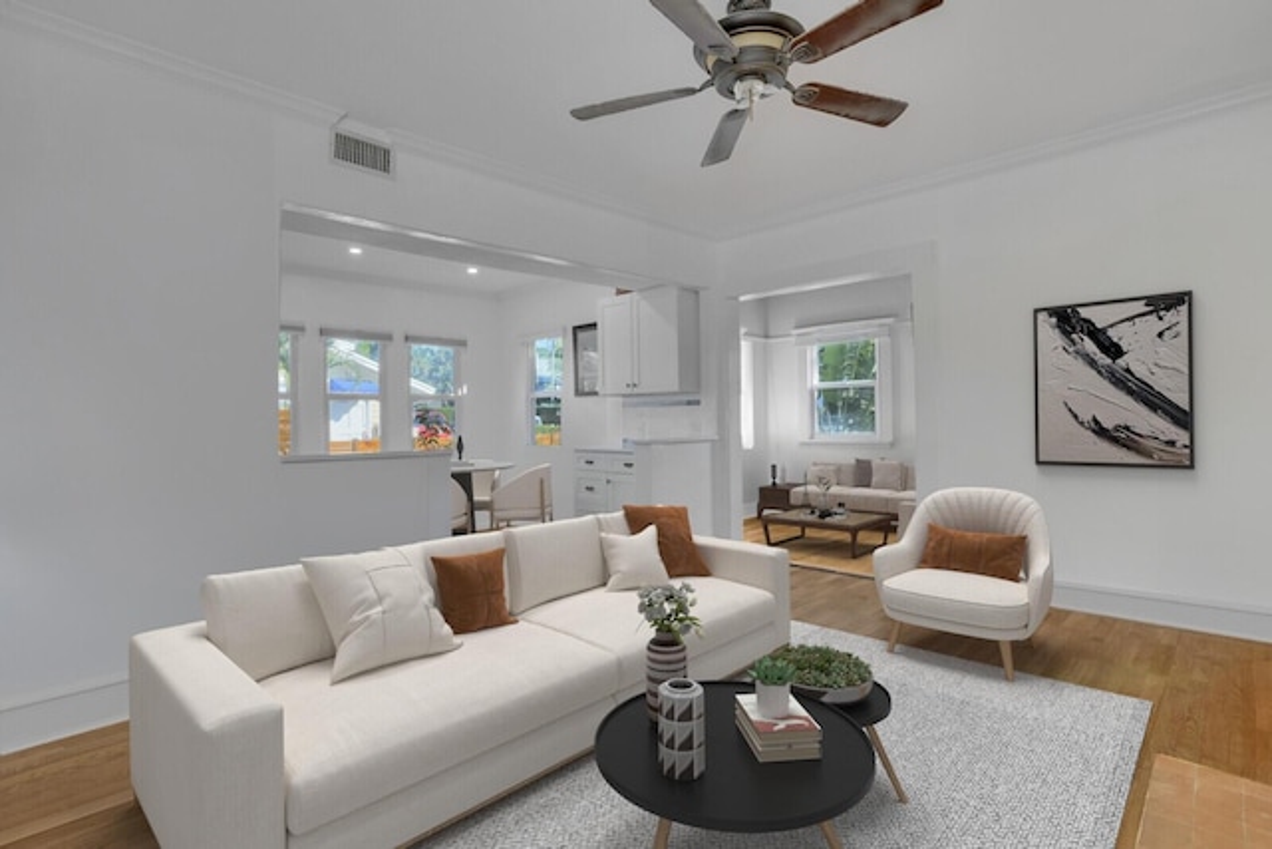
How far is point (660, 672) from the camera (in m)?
2.07
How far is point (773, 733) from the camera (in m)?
1.82
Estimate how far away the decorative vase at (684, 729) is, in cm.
176.9
